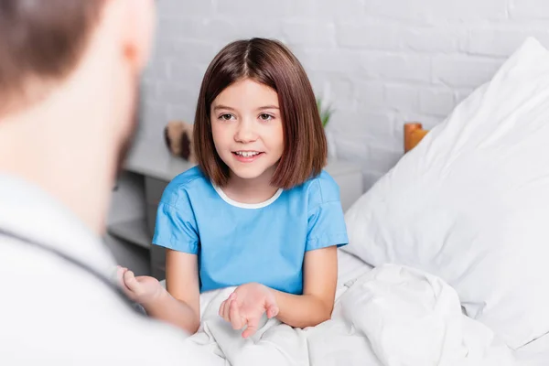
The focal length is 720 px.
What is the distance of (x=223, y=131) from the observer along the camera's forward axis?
113 centimetres

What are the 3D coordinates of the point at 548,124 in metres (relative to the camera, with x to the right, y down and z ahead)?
(0.52, -0.11, 1.36)

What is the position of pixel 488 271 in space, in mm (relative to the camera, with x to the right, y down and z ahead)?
(371, 153, 1244)

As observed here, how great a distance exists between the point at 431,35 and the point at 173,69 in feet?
3.45

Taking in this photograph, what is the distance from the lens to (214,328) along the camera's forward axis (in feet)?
3.70

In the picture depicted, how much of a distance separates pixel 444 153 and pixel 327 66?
70 centimetres

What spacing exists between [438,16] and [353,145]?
18.0 inches

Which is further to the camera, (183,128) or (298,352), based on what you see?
(183,128)

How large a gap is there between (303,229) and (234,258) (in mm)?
132

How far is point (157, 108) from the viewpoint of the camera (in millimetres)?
2656

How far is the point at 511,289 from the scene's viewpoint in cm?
121

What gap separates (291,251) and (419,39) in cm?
82

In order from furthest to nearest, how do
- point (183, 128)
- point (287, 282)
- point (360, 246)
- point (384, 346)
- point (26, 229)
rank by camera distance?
point (183, 128) → point (360, 246) → point (287, 282) → point (384, 346) → point (26, 229)

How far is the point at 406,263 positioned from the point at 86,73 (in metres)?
1.26

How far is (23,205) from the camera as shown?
0.21 meters

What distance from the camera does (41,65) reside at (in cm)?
20

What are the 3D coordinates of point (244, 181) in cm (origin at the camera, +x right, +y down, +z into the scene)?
(-5, 0, 128)

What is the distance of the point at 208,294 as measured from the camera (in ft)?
4.21

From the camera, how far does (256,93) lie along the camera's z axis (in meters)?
1.14

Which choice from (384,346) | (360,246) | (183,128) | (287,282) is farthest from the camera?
(183,128)

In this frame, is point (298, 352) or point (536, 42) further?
point (536, 42)

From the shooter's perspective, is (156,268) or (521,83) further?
(156,268)

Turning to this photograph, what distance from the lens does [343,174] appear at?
1.93 metres
